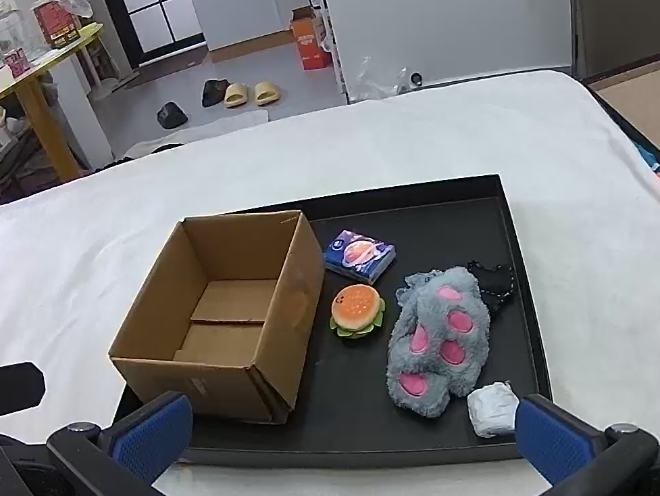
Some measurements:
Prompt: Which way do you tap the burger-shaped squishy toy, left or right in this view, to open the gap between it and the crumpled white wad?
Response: left

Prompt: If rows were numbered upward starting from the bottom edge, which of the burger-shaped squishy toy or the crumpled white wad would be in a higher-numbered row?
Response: the burger-shaped squishy toy

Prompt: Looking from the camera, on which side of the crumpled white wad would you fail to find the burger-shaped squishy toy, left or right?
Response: right

